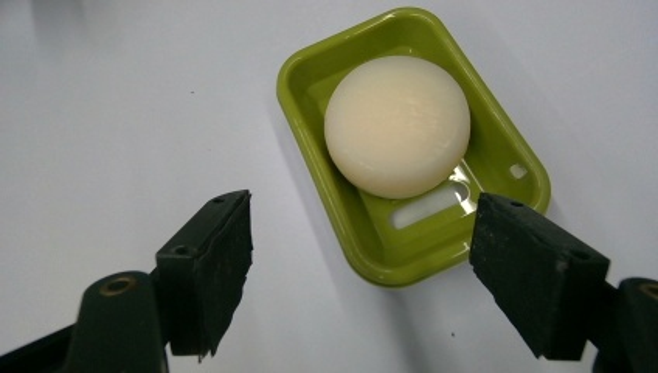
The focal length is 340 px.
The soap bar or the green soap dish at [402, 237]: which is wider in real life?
The green soap dish.
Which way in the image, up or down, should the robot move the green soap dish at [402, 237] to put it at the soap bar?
Up.
